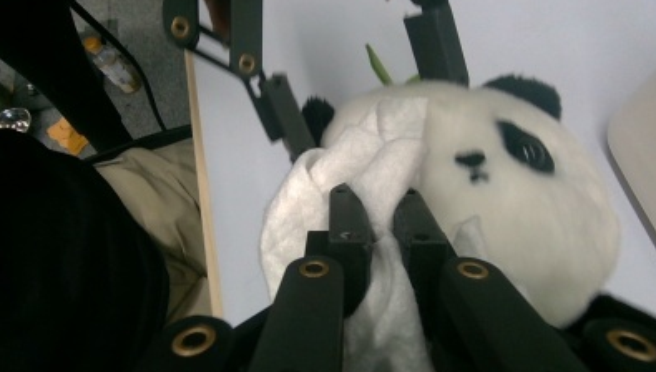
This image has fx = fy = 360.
Question: The surface at x=537, y=128 to the surface at x=504, y=190, how far? Tell me briefly.
Answer: Around 2.8cm, point to point.

Question: Is the surface at x=537, y=128 located more distant from the camera compared to the surface at x=329, y=258?
Answer: yep

Question: What's the depth to the surface at x=504, y=190? Tell me briefly.
Answer: It's about 10.3cm away.

Question: Please give distance of the surface at x=329, y=258 from the surface at x=289, y=289. Tell me briefly.
Answer: roughly 1.2cm

Question: Farther one, the surface at x=220, y=113 or the surface at x=289, y=289? Tell me briefly.
Answer: The surface at x=220, y=113 lies farther out.

